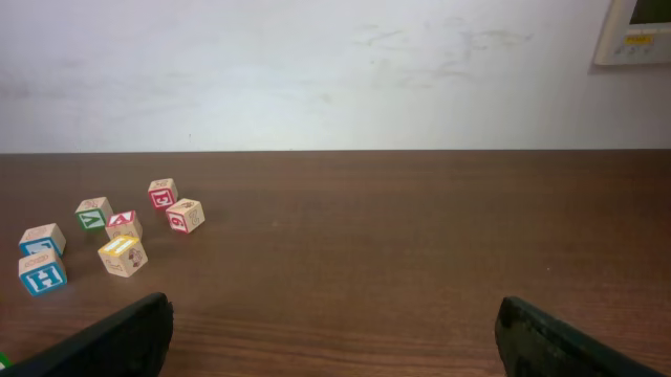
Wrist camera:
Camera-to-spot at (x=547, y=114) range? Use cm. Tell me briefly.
About 56.1 centimeters.
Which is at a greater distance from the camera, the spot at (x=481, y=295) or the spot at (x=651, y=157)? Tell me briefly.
The more distant is the spot at (x=651, y=157).
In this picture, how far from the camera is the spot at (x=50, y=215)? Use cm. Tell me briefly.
48.2 centimeters or so.
